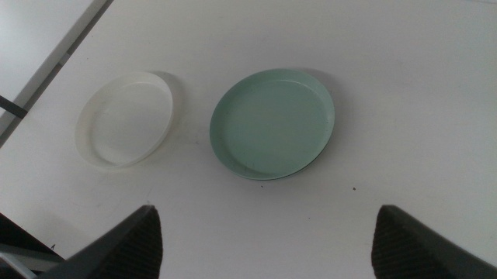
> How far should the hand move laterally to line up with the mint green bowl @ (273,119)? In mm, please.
29 mm to the right.
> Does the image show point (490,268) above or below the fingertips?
Below.
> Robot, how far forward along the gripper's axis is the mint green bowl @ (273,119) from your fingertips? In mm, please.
405 mm.
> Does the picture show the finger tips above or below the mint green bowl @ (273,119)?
Below.
